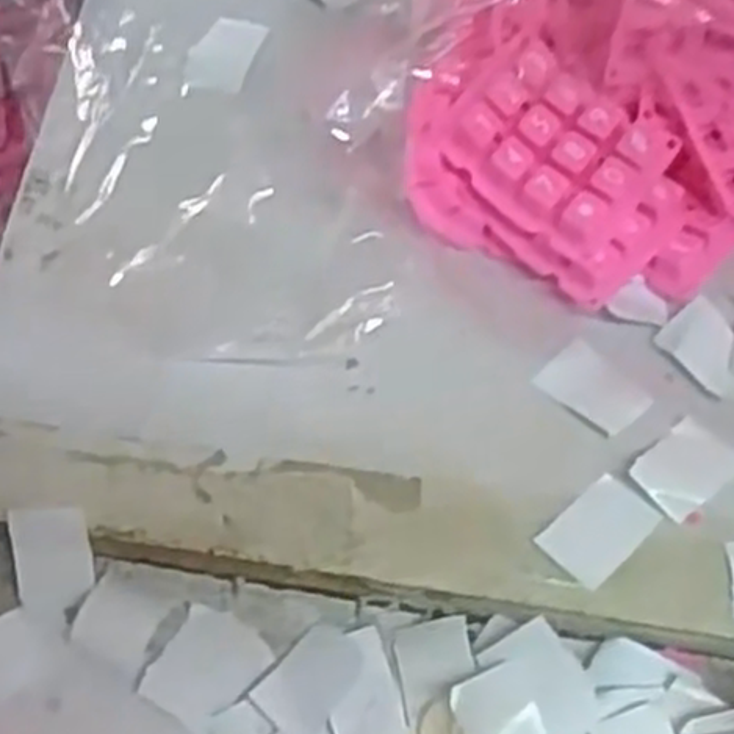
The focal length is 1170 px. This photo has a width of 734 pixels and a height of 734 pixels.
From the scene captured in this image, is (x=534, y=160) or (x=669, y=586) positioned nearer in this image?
(x=669, y=586)

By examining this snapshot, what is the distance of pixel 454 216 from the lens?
347mm

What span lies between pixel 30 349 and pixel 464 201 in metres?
0.131

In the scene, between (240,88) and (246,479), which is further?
(240,88)

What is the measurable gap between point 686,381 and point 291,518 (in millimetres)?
119

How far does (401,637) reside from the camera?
1.010 feet

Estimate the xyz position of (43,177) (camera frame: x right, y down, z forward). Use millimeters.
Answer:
(-98, -57, 355)

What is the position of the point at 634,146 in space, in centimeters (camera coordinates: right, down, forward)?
(7.6, -6.2, 33.7)

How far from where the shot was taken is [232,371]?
327mm

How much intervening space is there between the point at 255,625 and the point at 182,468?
0.047 m

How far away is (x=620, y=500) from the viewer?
1.037ft

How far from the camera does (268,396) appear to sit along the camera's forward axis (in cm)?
32.5

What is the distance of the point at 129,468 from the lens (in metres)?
0.315

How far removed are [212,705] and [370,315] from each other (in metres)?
0.112

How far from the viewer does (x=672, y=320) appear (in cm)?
34.1

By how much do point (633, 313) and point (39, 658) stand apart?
0.193m

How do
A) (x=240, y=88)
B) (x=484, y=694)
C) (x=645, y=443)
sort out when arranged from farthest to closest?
(x=240, y=88), (x=645, y=443), (x=484, y=694)

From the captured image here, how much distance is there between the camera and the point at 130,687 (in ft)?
0.988

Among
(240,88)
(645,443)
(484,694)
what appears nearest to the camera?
(484,694)

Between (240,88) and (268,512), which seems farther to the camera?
(240,88)

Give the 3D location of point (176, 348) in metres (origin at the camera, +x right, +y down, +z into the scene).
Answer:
(-0.054, -0.005, 0.330)

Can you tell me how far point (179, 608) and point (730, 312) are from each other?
0.590ft

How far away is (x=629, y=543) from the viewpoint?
1.015 feet
